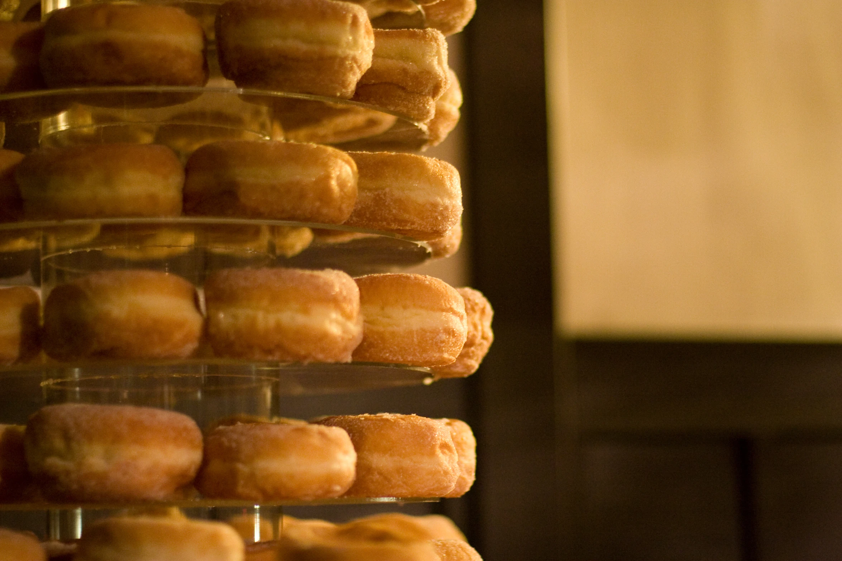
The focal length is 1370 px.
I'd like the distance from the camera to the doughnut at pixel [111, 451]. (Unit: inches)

The camera is 26.0 inches from the doughnut at pixel [111, 451].

